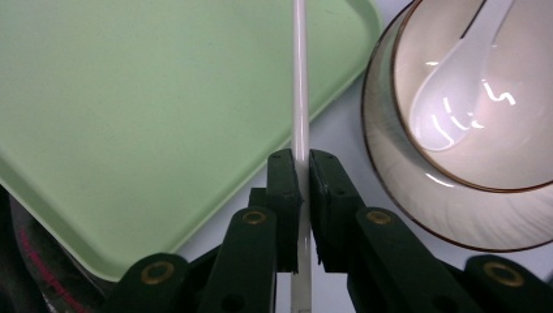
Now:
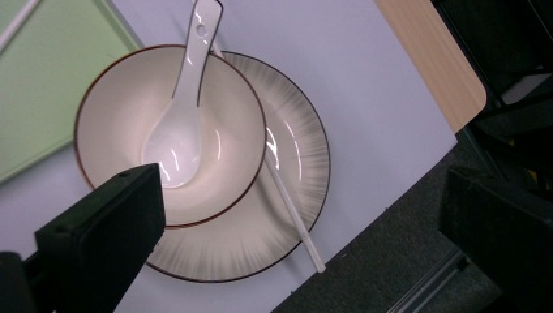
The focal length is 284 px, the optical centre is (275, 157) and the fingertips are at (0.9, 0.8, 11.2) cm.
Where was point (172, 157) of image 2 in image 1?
[443, 112]
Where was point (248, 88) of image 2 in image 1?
out of view
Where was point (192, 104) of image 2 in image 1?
[486, 42]
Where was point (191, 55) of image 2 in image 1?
out of view
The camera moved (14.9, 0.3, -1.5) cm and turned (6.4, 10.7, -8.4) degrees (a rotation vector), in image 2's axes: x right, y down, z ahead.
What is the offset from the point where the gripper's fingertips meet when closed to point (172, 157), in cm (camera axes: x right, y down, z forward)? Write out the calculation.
In image 1: (443, 112)
Lens distortion: small
Corrected for the turn = (443, 112) rotated by (-6.4, -10.7, 8.4) degrees = (379, 165)
Disparity in x = 379 − 172 = 207 px
Pixels from centre = 379 − 275 = 104 px
Depth = (focal length × move right − pixels from centre × move ahead) / disparity = (284 × 14.9 − 104 × (-1.5)) / 207 = (4231.6 − (-156)) / 207 = 4387.6 / 207 = 21.2 cm
Right of the camera = (x − centre x) × depth / focal length = (172 − 275) × 21.2 / 284 = -7.7 cm
Down from the camera = (y − centre y) × depth / focal length = (157 − 157) × 21.2 / 284 = 0.0 cm
Offset = (right, down, depth) − fingertips = (-7.7, 0.0, 21.2) − (0.9, 0.8, 11.2) = (-8.6, -0.8, 10.0) cm
Between the fingers? no
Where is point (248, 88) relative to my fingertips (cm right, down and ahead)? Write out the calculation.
In image 1: out of view, so can't triangulate
Depth by eye ≈ 18.7 cm
Right of the camera = (x − centre x) × depth / focal length = (248 − 275) × 18.7 / 284 = -1.8 cm
Down from the camera = (y − centre y) × depth / focal length = (88 − 157) × 18.7 / 284 = -4.5 cm
Offset = (right, down, depth) − fingertips = (-1.8, -4.5, 18.7) − (0.9, 0.8, 11.2) = (-2.7, -5.3, 7.5) cm
Between the fingers? no
